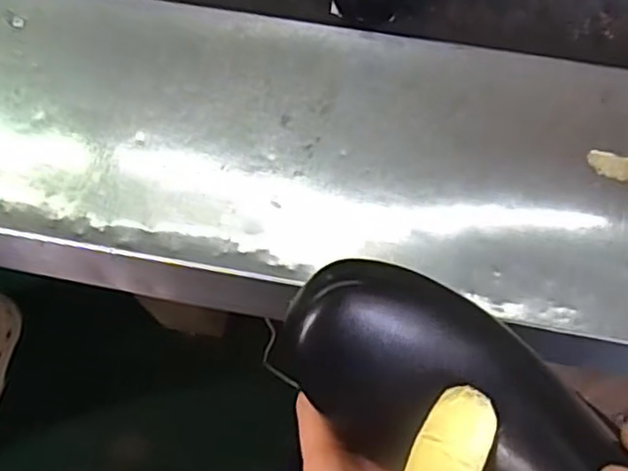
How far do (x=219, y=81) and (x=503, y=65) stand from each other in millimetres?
226

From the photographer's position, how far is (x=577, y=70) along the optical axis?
0.49 metres

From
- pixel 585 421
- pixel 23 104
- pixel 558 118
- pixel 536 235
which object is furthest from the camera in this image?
pixel 23 104

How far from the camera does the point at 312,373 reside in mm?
313

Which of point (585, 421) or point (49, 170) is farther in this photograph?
point (49, 170)

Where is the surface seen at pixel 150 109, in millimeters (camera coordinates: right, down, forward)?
(-125, -98, 524)

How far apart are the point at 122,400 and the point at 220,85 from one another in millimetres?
710

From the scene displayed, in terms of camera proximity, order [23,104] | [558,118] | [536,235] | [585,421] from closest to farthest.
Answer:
1. [585,421]
2. [536,235]
3. [558,118]
4. [23,104]

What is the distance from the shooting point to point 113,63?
0.54 meters

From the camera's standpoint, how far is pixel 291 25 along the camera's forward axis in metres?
0.54

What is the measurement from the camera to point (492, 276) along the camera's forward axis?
0.43m

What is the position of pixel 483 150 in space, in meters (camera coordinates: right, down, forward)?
(0.126, -0.063, 0.474)

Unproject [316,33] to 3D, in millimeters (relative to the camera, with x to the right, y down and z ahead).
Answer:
(2, -167, 535)

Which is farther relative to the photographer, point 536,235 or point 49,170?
point 49,170

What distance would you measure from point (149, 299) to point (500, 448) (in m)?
0.91

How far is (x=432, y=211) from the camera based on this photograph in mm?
452

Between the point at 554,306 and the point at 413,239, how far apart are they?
0.339ft

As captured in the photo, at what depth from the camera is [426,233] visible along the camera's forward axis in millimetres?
446

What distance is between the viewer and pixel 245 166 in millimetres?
488

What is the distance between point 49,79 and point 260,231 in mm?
222

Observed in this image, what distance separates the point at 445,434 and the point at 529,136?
0.914ft

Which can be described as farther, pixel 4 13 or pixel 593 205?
pixel 4 13

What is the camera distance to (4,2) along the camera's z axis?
0.57m
